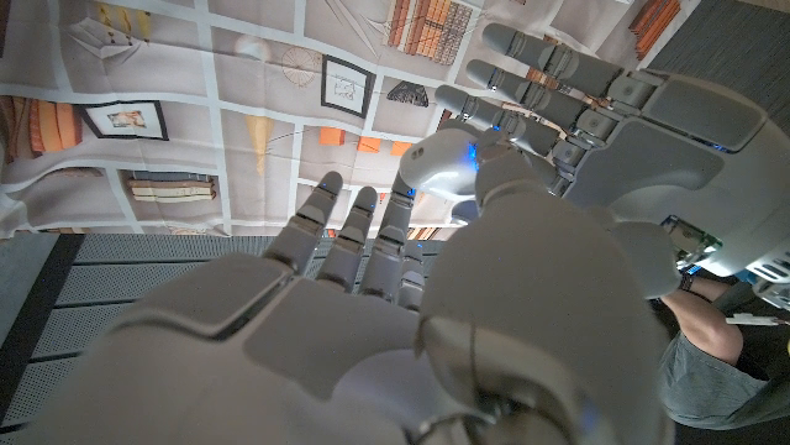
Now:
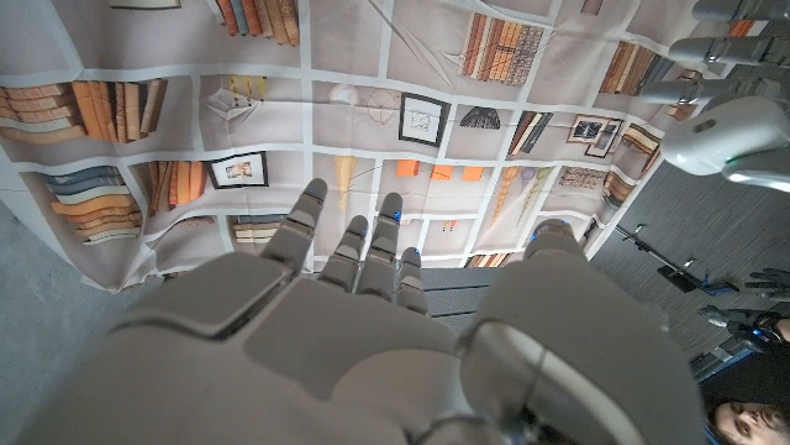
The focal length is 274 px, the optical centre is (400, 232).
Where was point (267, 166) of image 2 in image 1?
[164, 118]
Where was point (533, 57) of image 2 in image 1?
[462, 37]
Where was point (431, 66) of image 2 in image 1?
[353, 30]
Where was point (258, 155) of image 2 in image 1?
[151, 104]
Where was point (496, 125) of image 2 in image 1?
[425, 103]
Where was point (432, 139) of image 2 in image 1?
[358, 109]
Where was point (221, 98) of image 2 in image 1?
[89, 30]
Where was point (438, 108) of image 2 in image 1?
[363, 77]
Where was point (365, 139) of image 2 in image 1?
[282, 100]
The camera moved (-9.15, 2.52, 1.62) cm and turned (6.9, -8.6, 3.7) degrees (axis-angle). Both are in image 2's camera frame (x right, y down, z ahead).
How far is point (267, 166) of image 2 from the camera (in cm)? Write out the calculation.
Match in image 1: (164, 118)
Lens distortion: small, but non-square pixels can throw off triangulation
Estimated depth ~ 59.2 cm
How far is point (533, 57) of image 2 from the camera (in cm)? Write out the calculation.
Match in image 1: (462, 37)
Lens distortion: small, but non-square pixels can throw off triangulation
Estimated depth ~ 61.0 cm
